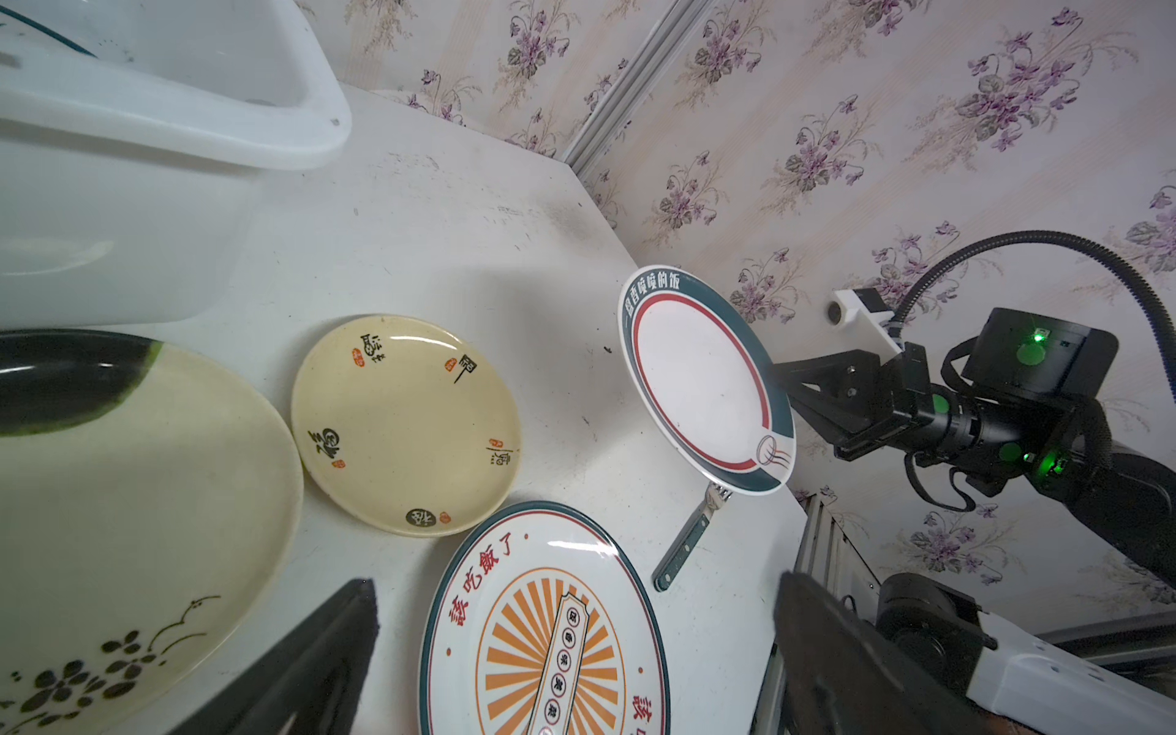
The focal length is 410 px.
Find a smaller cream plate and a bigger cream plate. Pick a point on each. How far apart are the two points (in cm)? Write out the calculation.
Smaller cream plate: at (402, 407), depth: about 28.5 cm
Bigger cream plate: at (153, 473), depth: about 18.6 cm
Gap across the image: about 7.2 cm
Depth gap = 28.5 - 18.6 = 9.9 cm
Total distance = sqrt(gap across the image^2 + depth gap^2) = sqrt(7.2^2 + 9.9^2) = 12.2 cm
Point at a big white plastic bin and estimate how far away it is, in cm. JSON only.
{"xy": [144, 131], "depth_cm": 11.9}
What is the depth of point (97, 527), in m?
0.167
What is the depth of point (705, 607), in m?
0.379
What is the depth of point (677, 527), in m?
0.413
